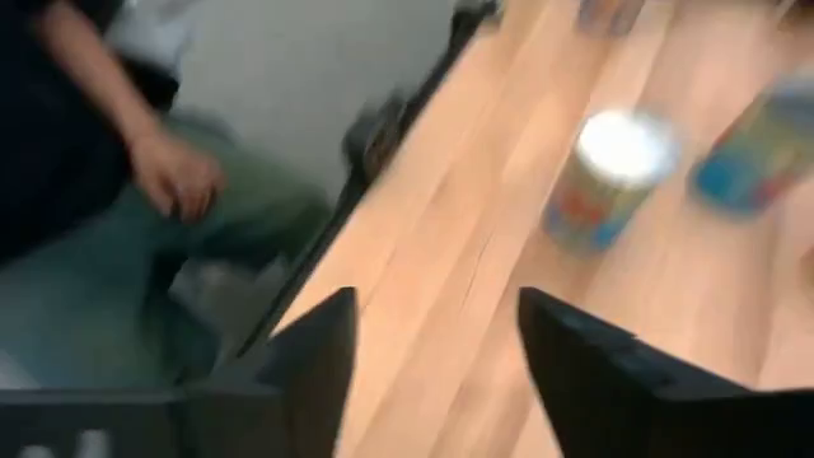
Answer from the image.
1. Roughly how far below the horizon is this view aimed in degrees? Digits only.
61
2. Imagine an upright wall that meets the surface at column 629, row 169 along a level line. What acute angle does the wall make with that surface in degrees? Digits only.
86
